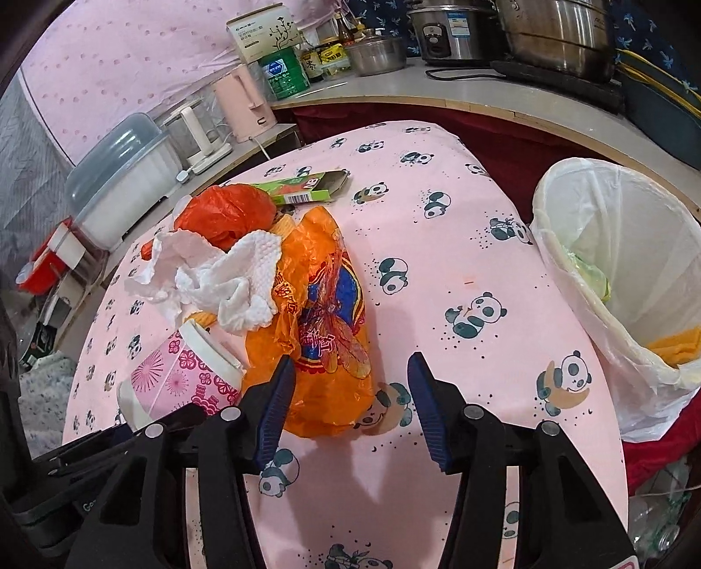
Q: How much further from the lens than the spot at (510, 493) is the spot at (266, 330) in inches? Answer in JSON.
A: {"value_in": 3.3}
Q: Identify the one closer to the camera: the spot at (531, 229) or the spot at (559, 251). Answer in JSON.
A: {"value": "spot at (559, 251)"}
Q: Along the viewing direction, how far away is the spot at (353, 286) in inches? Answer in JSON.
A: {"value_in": 6.3}
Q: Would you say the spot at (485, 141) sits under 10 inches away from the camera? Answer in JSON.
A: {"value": false}
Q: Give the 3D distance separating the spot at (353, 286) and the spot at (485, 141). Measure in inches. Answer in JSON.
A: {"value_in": 15.1}
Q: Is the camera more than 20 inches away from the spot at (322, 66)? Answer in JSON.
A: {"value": true}
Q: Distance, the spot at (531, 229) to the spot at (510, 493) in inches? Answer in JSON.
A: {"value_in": 6.6}
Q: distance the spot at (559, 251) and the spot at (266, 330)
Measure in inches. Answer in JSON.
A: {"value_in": 7.8}
